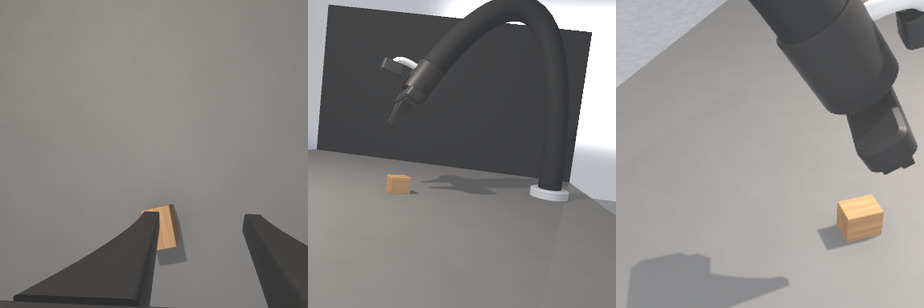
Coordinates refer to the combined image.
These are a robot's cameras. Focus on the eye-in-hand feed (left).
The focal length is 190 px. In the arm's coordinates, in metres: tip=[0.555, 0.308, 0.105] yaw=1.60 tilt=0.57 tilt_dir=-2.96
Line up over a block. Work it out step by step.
Block: at (166, 227)
Going straight down, the gripper lands at: (199, 205)
Offset right in the image ≈ -0.032 m
Offset up in the image ≈ -0.019 m
Image right, in the arm's axes = (cos(yaw), sin(yaw)) = (cos(1.60), sin(1.60)) = (-0.029, 1.000)
Image up, in the arm's axes = (-sin(yaw), cos(yaw)) = (-1.000, -0.029)
Move = offset right × image right + offset up × image up = -0.032 × (-0.029, 1.000) + (-0.019) × (-1.000, -0.029) = (0.020, -0.031) m
New position = tip + move = (0.555, 0.308) + (0.020, -0.031) = (0.575, 0.277) m
Distance to move = √(0.020² + (-0.031)²) = 0.037 m
Already lined up (within 0.02 m)? 0.037 ≥ 0.02, so no
